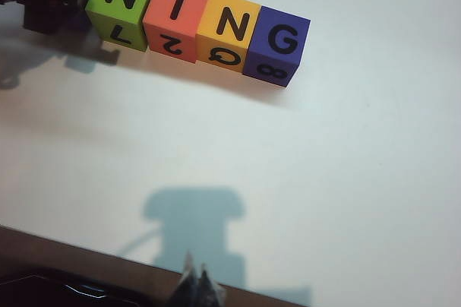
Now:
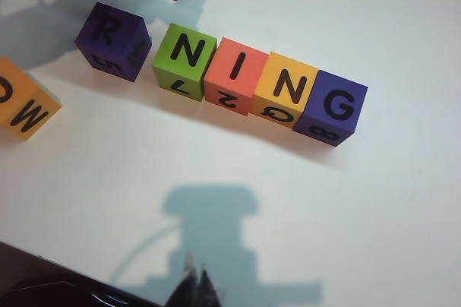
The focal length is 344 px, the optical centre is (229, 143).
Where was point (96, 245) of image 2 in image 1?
[44, 205]
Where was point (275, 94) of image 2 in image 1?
[218, 32]
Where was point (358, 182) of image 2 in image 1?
[310, 120]
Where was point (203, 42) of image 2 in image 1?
out of view
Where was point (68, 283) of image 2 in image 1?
[40, 277]
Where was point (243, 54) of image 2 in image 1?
out of view
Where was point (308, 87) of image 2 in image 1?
[252, 24]
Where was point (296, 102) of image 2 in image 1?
[240, 39]
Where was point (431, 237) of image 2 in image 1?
[383, 166]
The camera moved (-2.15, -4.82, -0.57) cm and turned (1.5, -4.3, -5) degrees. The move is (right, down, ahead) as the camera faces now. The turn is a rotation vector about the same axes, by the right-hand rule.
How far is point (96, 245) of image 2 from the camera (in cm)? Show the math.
In image 1: (44, 205)
Lens distortion: small
Without the rotation = (44, 205) rotated by (-1.5, 4.3, 5) degrees = (70, 197)
Parallax in y = 197 - 245 = -48 px
Pixels from centre = 197 - 143 = 54 px
Depth = (focal length * move down - pixels from centre * move ahead) / parallax = (344 * (-4.82) - 54 * (-0.57)) / (-48) = (-1658.08 - (-30.78)) / (-48) = -1627.3 / (-48) = 33.9 cm
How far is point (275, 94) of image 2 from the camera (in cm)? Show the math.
In image 1: (218, 32)
Lens distortion: small
Without the rotation = (218, 32) rotated by (-1.5, 4.3, 5) degrees = (253, 42)
Parallax in y = 42 - 94 = -52 px
Pixels from centre = 42 - 143 = -101 px
Depth = (focal length * move down - pixels from centre * move ahead) / parallax = (344 * (-4.82) - (-101) * (-0.57)) / (-52) = (-1658.08 - 57.57) / (-52) = -1715.65 / (-52) = 33.0 cm
